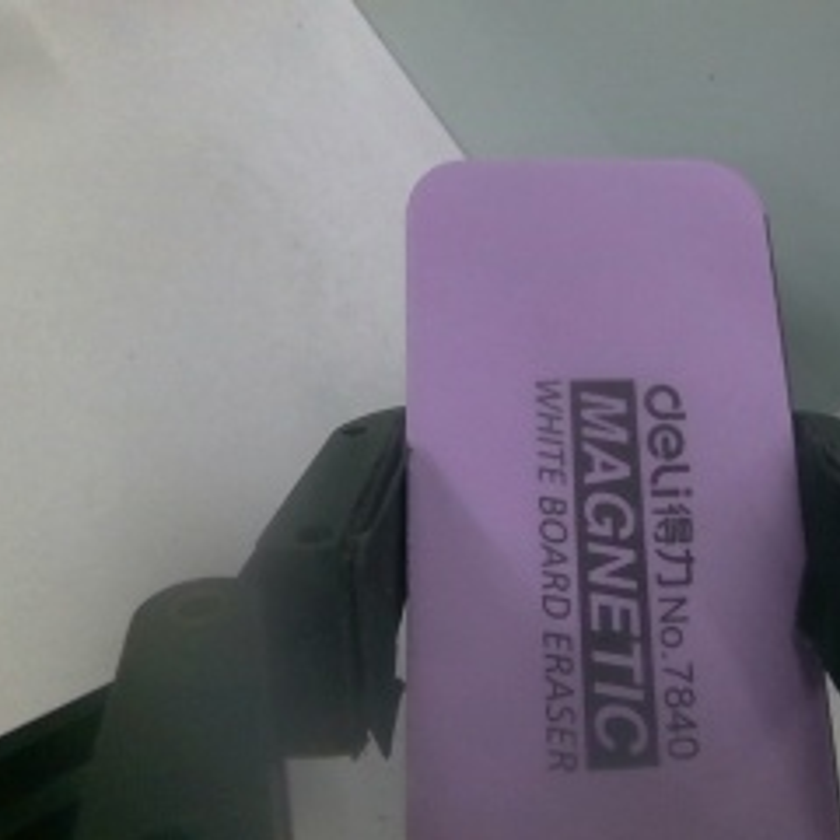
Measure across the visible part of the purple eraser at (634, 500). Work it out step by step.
True size: about 4.2 cm
Endpoints: (411, 500), (796, 500)
Size in the image = 796 - 411 = 385 px
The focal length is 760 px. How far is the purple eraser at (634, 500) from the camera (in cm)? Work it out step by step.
Depth = focal length * true size / size in the image = 760 * 4.2 / 385 = 8.3 cm
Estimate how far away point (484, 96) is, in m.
0.197
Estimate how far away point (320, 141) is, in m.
0.210
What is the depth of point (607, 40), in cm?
15.9
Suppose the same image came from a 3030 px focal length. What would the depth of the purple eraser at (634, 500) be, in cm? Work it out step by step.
Depth = focal length * true size / size in the image = 3030 * 4.2 / 385 = 33.1 cm
